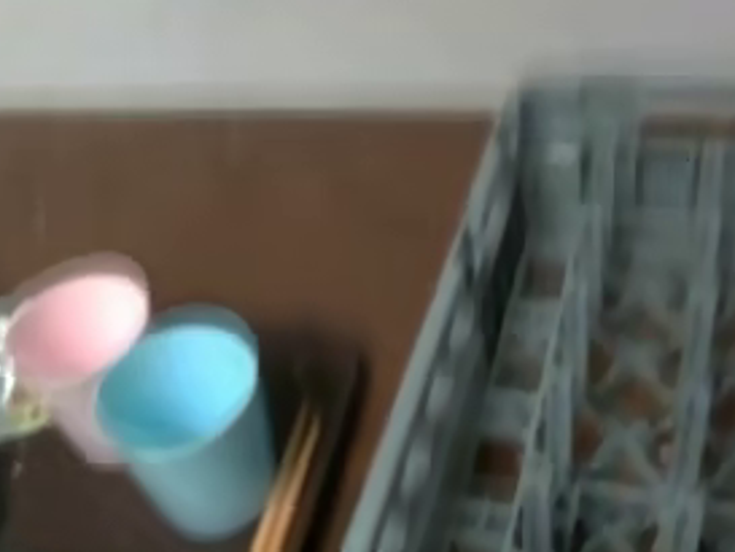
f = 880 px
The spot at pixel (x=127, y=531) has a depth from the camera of 17 inches.
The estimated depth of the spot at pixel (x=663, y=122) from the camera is 20 inches.
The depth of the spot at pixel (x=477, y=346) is 17 inches.
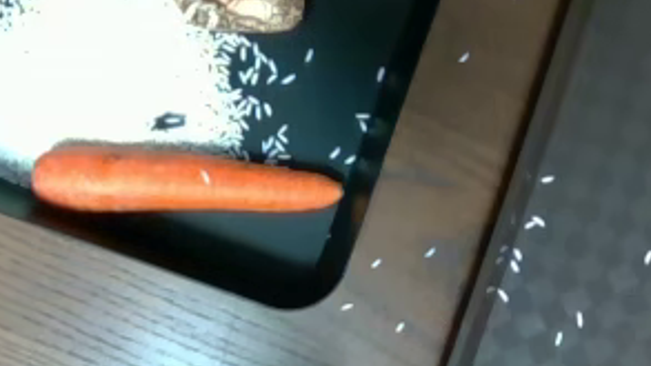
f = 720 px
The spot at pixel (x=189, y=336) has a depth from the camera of 14 inches.
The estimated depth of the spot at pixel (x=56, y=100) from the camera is 14 inches.
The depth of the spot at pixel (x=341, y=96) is 14 inches.
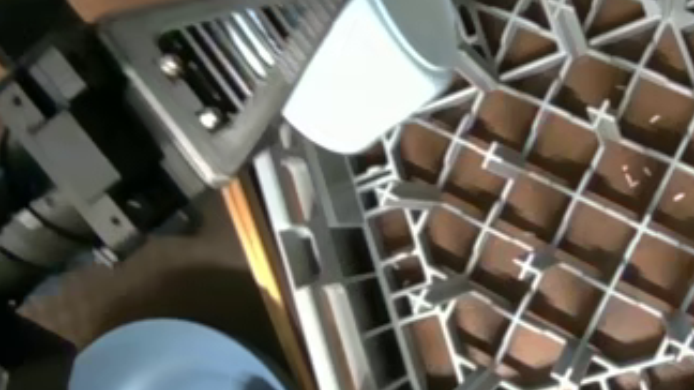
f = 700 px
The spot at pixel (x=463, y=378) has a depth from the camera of 15 inches.
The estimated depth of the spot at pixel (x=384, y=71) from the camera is 10 inches.
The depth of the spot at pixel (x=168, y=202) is 9 inches.
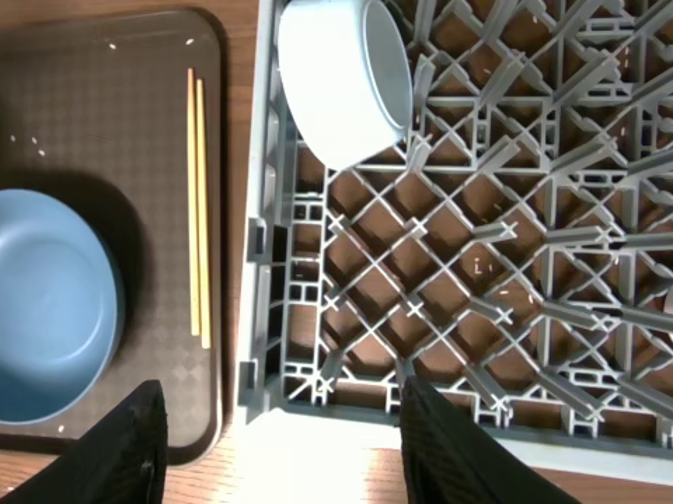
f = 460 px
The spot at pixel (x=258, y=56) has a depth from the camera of 12 inches.
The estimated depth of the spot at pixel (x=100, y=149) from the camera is 16 inches.
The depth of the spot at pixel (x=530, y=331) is 14 inches.
